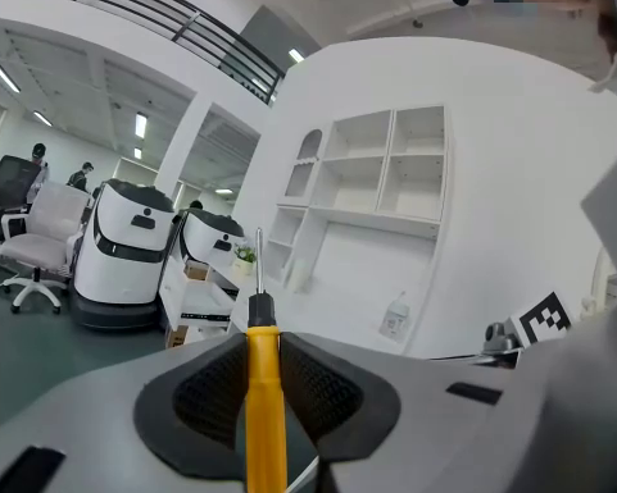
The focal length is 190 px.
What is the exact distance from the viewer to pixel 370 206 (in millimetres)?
1171

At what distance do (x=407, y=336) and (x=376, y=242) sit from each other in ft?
1.722

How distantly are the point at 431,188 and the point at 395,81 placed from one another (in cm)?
100.1

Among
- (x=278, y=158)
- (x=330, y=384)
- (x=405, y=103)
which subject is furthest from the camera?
(x=278, y=158)

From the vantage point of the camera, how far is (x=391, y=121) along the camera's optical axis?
93.6 centimetres

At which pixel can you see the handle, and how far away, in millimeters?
(264, 404), 95 millimeters

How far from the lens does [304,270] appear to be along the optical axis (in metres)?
1.118

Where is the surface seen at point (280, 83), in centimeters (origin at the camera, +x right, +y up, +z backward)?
(-33.3, 261.5, -253.7)

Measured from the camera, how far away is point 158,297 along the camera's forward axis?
1255mm

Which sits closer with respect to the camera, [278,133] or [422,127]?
[422,127]

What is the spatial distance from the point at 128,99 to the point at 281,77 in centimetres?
253.2

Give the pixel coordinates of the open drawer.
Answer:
(202, 300)

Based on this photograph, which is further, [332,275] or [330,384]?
[332,275]

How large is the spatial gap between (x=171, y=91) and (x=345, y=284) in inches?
127.66

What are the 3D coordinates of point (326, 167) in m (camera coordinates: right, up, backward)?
(0.126, 0.503, -1.198)

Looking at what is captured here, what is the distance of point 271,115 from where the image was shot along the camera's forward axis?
2.302 meters

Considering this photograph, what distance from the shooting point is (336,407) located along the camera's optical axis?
6.5 centimetres

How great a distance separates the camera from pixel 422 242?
3.058 ft

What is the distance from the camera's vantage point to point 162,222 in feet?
3.570
